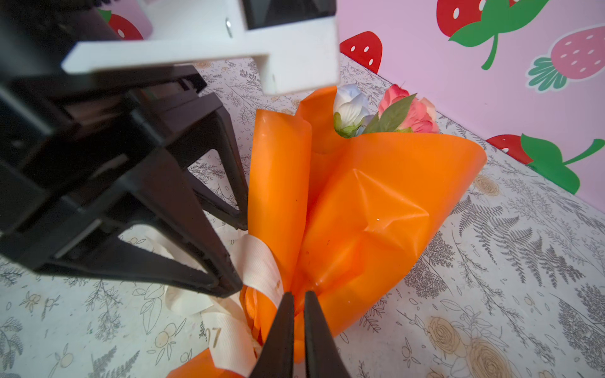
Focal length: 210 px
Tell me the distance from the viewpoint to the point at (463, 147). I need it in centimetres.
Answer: Somewhere near 19.8 centimetres.
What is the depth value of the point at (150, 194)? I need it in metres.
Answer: About 0.067 metres from the camera.
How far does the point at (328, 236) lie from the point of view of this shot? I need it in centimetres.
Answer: The camera is 17.7 centimetres from the point at (328, 236).
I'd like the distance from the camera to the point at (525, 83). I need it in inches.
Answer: Maybe 14.2 inches.
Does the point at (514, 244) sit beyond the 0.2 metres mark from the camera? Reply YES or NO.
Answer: YES
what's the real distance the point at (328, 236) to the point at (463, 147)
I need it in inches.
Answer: I'd say 5.9 inches.
